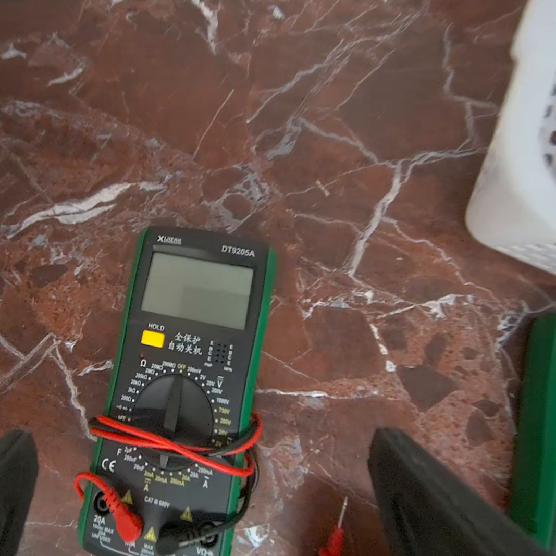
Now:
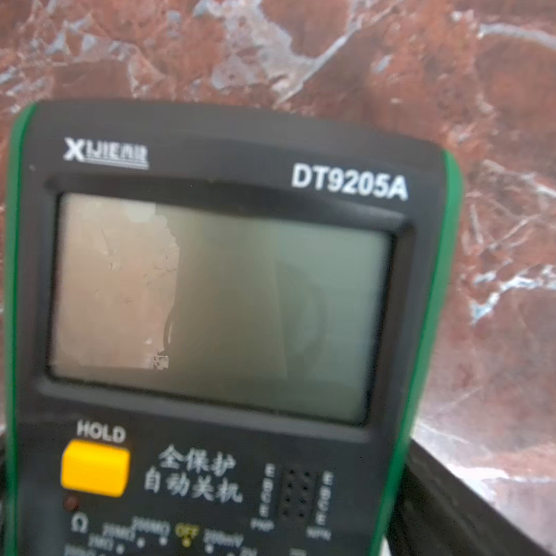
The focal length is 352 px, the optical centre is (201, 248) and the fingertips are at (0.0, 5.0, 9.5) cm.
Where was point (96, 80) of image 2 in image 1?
[164, 222]
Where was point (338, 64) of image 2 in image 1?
[248, 222]
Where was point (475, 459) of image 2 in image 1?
[312, 385]
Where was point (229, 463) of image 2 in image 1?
[198, 339]
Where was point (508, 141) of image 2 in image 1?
[308, 250]
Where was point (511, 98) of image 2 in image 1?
[307, 236]
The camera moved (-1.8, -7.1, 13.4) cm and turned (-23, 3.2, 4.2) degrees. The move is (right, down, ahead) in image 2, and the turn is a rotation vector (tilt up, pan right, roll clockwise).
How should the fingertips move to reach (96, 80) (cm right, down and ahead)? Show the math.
In image 1: (164, 222)
Lens distortion: small
Without the rotation = (164, 222) rotated by (23, -3.2, -4.2) degrees = (130, 70)
Disparity in x = 130 - 96 = 34 px
Pixels from centre = 130 - 201 = -71 px
Depth = (focal length * move right - pixels from centre * move ahead) / disparity = (352 * (-1.8) - (-71) * 13.4) / 34 = (-633.6 - (-951.4)) / 34 = 317.8 / 34 = 9.3 cm
Right of the camera ≈ -2.8 cm
Down from the camera ≈ -4.2 cm
From the fingertips = (right, down, depth) - fingertips = (-2.8, -4.2, 9.3) - (0.0, 5.0, 9.5) = (-2.8, -9.2, -0.2) cm
Is that point where the fingertips would close? no
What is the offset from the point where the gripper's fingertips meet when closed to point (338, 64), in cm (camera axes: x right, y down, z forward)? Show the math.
In image 1: (248, 222)
Lens distortion: small
Without the rotation = (248, 222) rotated by (23, -3.2, -4.2) degrees = (224, 64)
Disparity in x = 224 - 338 = -114 px
Pixels from centre = 224 - 201 = 23 px
Depth = (focal length * move right - pixels from centre * move ahead) / disparity = (352 * (-1.8) - 23 * 13.4) / (-114) = (-633.6 - 308.2) / (-114) = -941.8 / (-114) = 8.3 cm
Right of the camera ≈ 3.2 cm
Down from the camera ≈ -4.1 cm
From the fingertips = (right, down, depth) - fingertips = (3.2, -4.1, 8.3) - (0.0, 5.0, 9.5) = (3.2, -9.1, -1.2) cm
Is that point where the fingertips would close? no
